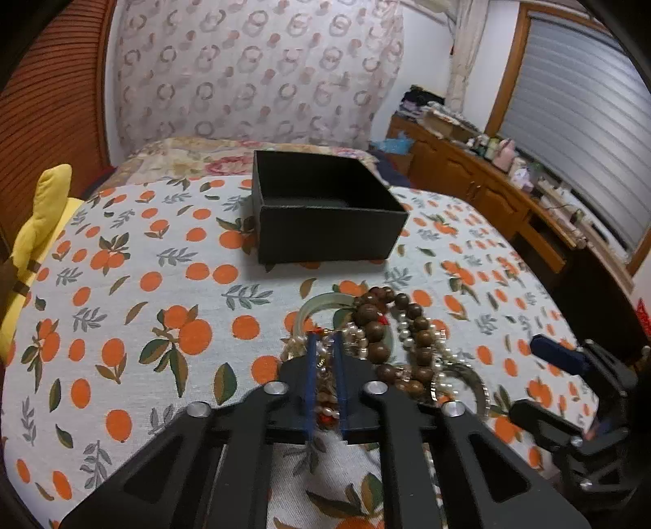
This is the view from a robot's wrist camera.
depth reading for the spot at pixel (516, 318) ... 23.3 centimetres
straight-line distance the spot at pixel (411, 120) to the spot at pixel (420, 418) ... 231.0 centimetres
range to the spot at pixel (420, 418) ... 6.5 centimetres
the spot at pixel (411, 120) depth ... 176.1 centimetres
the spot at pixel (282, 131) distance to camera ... 179.5 centimetres
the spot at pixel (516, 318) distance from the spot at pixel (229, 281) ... 31.1 centimetres
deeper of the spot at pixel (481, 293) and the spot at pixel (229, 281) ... The spot at pixel (481, 293)
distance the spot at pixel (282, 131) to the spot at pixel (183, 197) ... 190.7 centimetres
